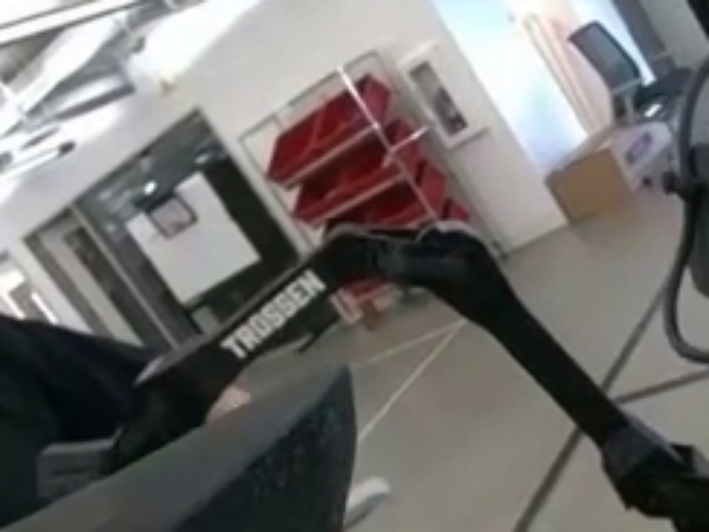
the surface at (210, 210) observed depth: 19.8 feet
lens-to-surface at (466, 143) distance: 19.4 feet
depth to the surface at (190, 45): 20.0 feet
the surface at (85, 47) depth: 19.2 feet
the surface at (341, 103) depth: 19.7 feet
